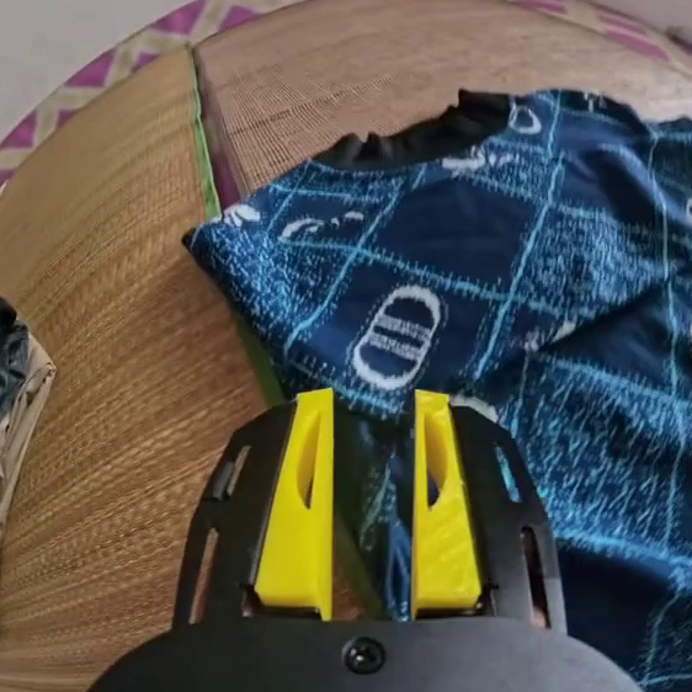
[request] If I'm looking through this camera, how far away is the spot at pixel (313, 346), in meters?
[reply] about 0.270 m
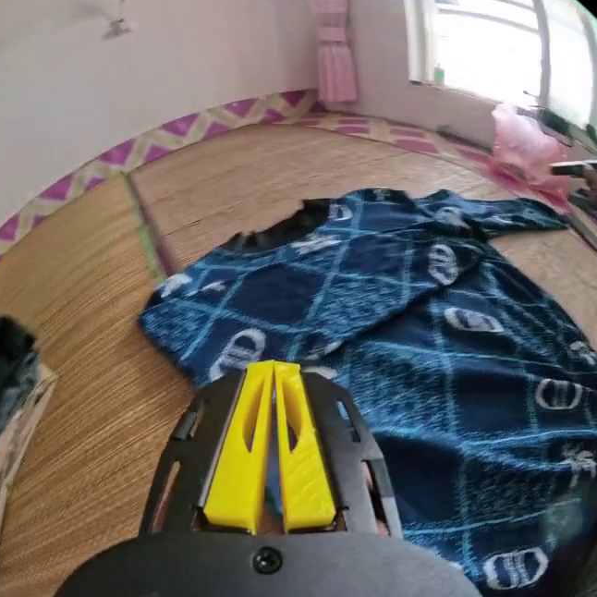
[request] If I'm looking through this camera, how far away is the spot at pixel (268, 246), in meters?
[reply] about 0.516 m
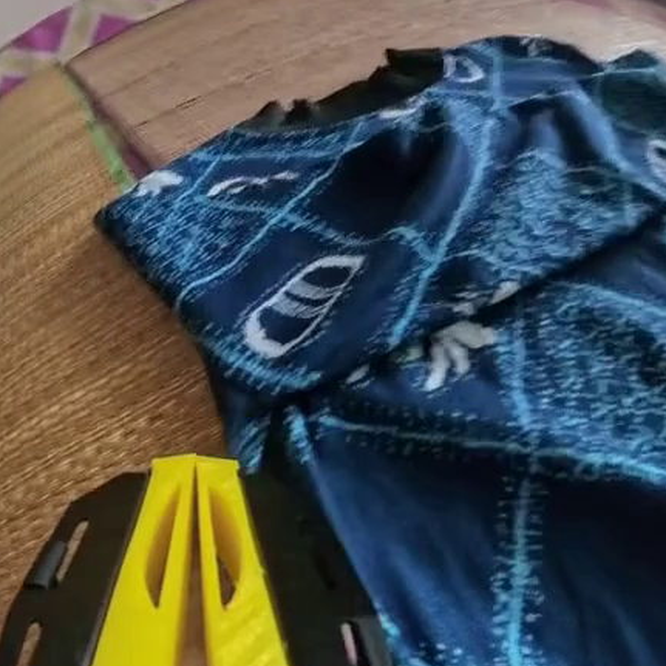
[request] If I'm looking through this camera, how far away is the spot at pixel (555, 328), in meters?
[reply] about 0.255 m
